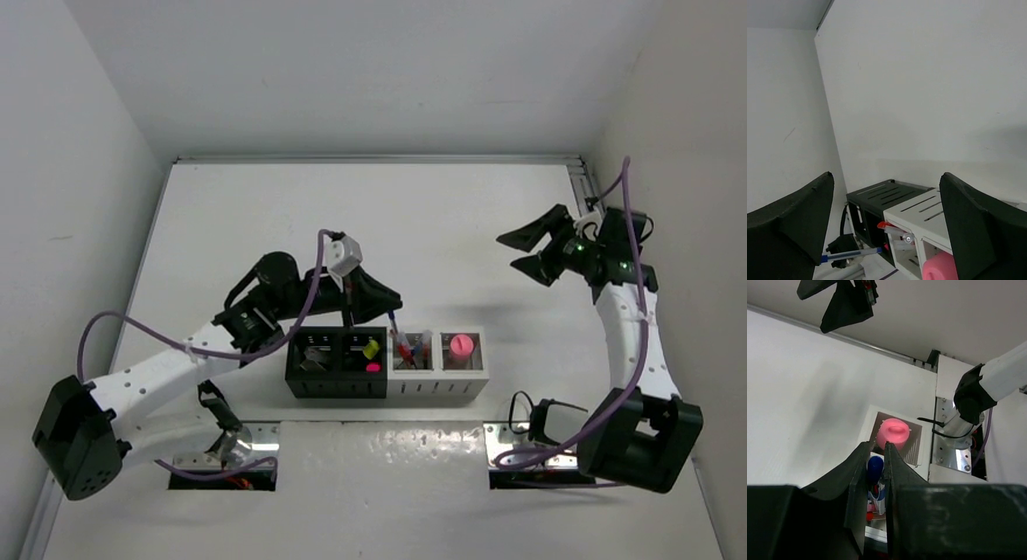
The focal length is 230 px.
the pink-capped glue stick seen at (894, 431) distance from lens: 0.318 metres
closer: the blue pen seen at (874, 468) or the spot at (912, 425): the blue pen seen at (874, 468)
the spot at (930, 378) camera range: 0.655 metres
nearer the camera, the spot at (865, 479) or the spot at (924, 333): the spot at (865, 479)
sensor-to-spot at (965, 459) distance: 0.503 metres
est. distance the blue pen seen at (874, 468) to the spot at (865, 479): 0.009 metres
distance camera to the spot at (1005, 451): 0.552 metres
